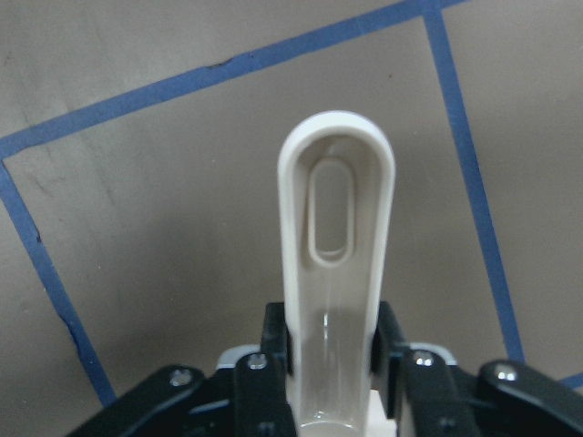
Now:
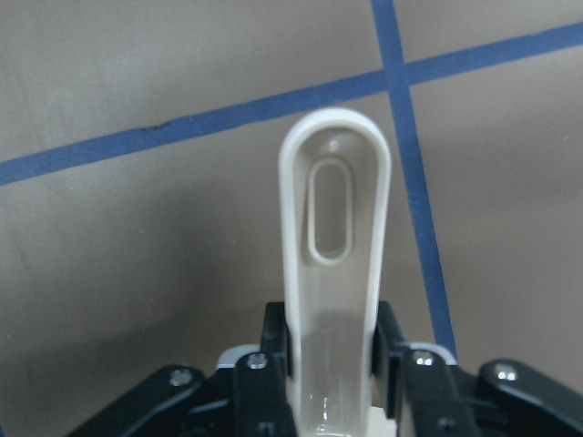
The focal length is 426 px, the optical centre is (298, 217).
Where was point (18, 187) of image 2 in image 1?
[102, 128]
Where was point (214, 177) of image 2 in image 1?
[274, 106]
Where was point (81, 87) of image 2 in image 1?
[153, 33]
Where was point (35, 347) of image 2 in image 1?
[123, 274]
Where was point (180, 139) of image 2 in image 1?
[243, 74]
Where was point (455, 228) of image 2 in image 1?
[489, 137]
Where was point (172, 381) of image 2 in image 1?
on the gripper
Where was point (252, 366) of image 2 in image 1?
on the gripper
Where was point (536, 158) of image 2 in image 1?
[557, 68]
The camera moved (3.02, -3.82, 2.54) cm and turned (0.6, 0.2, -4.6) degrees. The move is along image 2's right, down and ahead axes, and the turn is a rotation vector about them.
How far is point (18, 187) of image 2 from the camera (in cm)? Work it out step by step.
Match in image 1: (102, 128)
Lens distortion: small
With the camera's turn undone = (102, 128) rotated by (-0.6, -0.2, 4.6) degrees = (108, 117)
Disparity in x = 108 - 18 = 90 px
Pixels from centre = 108 - 298 = -190 px
Depth = (focal length * move right - pixels from centre * move ahead) / disparity = (426 * 3.02 - (-190) * 2.54) / 90 = (1286.52 - (-482.6)) / 90 = 1769.12 / 90 = 19.7 cm
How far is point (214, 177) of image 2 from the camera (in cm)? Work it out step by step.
Match in image 1: (274, 106)
Lens distortion: small
With the camera's turn undone = (274, 106) rotated by (-0.6, -0.2, 4.6) degrees = (281, 109)
Disparity in y = 109 - 177 = -68 px
Pixels from centre = 109 - 217 = -108 px
Depth = (focal length * move down - pixels from centre * move ahead) / disparity = (426 * (-3.82) - (-108) * 2.54) / (-68) = (-1627.32 - (-274.32)) / (-68) = -1353 / (-68) = 19.9 cm
